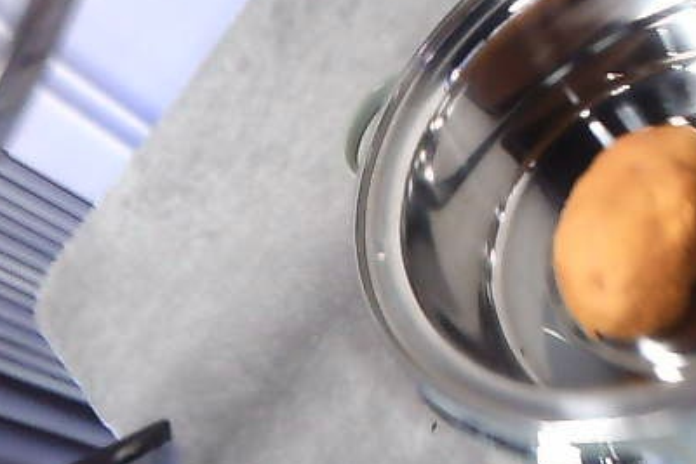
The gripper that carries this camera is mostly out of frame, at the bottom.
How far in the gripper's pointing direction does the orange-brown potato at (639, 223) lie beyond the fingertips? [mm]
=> Looks like 179 millimetres.
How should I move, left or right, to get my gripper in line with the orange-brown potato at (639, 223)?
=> From what I can see, right.
